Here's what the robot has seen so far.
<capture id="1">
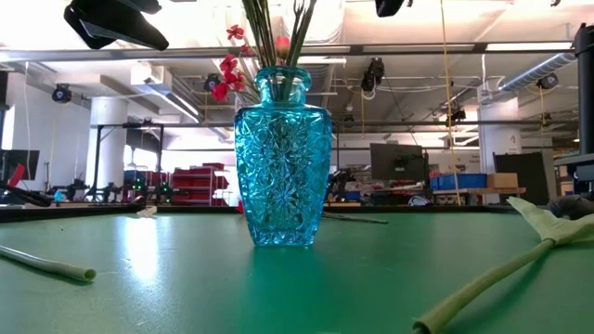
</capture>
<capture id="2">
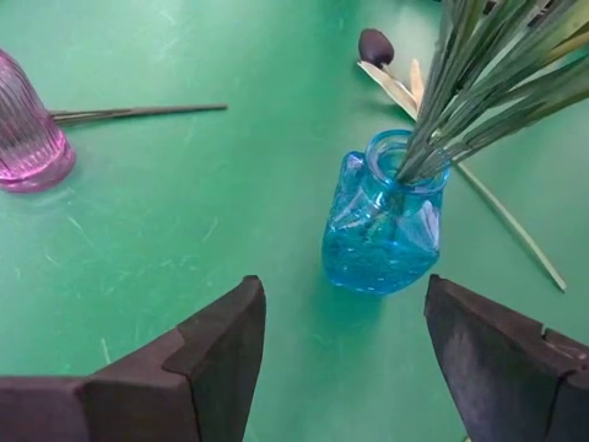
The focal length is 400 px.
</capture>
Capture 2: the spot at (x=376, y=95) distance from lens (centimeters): 42.7
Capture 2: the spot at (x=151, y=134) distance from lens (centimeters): 37.5
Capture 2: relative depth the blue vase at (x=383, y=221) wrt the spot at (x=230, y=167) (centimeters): -14.6
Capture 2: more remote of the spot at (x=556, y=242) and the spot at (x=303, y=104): spot at (x=303, y=104)
